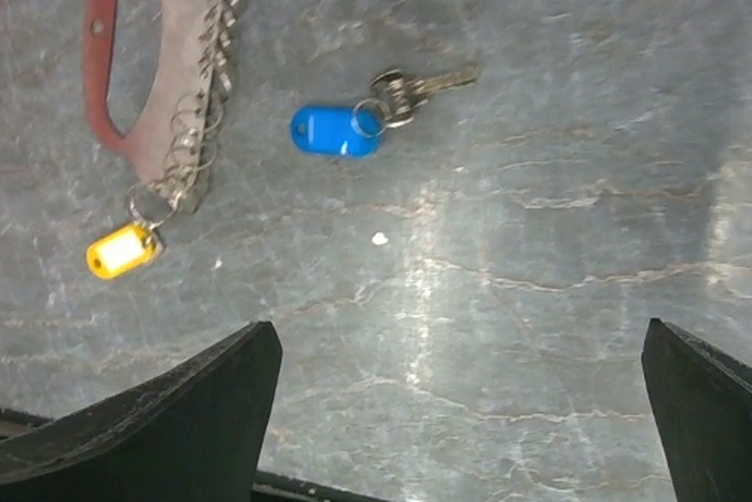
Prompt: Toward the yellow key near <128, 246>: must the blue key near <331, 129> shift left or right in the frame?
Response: left

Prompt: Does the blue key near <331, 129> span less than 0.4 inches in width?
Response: no

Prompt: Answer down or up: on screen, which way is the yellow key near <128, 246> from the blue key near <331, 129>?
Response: down

